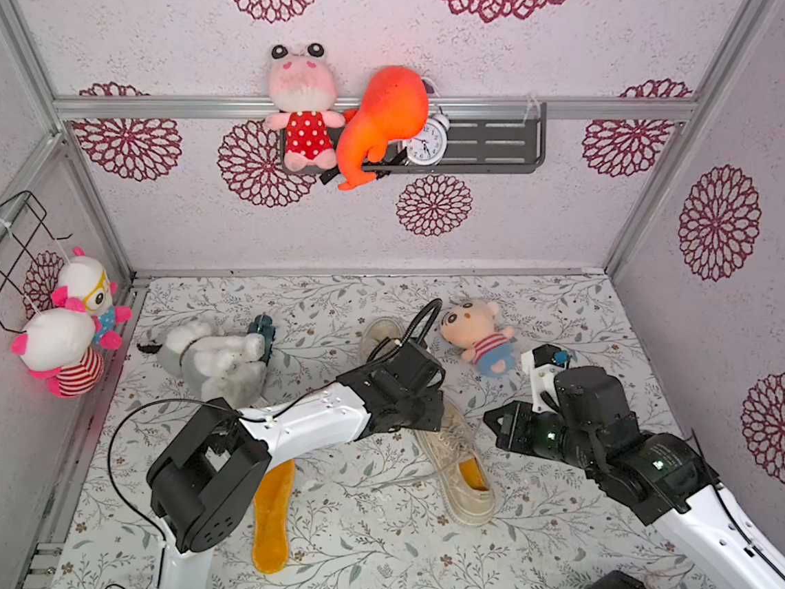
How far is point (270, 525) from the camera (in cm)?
84.6
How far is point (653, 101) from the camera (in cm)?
95.7
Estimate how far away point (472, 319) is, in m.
1.043
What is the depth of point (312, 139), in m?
0.883
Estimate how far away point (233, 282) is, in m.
1.231
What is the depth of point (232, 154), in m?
1.042
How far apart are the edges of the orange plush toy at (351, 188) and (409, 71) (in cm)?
21.1
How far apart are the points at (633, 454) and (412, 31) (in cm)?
73.3
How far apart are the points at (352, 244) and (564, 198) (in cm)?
48.5
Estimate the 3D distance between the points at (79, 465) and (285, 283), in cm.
56.9
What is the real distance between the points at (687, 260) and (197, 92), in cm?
100.2
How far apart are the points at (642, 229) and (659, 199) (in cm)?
8.5
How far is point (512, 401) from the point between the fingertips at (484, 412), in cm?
10.6
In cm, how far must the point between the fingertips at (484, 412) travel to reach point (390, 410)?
16.7
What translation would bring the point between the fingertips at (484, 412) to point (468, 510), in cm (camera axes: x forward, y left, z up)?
7.6, 0.4, -17.2
